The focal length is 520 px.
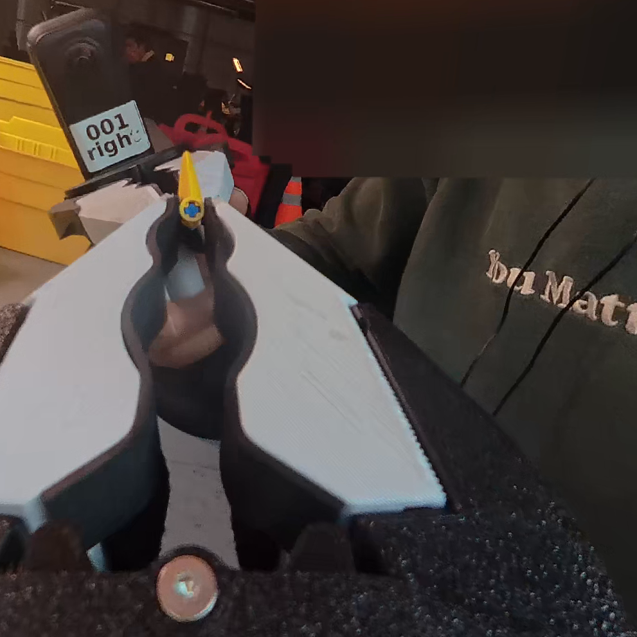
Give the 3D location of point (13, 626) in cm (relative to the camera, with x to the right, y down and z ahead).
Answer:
(-2.9, 2.9, 4.7)

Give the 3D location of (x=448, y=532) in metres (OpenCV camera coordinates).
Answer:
(0.014, 0.024, 0.070)

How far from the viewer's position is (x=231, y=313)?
10.4 cm

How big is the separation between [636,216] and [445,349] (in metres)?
0.119

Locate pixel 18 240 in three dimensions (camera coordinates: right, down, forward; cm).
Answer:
(-29.0, -7.6, 44.8)

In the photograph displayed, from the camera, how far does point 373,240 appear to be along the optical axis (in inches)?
17.79

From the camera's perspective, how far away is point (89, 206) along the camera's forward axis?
18.7cm

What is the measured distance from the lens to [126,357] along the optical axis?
8.0cm

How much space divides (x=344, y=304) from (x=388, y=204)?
1.143 feet

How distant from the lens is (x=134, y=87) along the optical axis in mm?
258

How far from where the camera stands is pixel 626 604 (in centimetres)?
22.6

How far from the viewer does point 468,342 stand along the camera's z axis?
32.4 cm

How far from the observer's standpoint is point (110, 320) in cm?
8.6

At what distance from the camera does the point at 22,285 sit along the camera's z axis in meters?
0.401
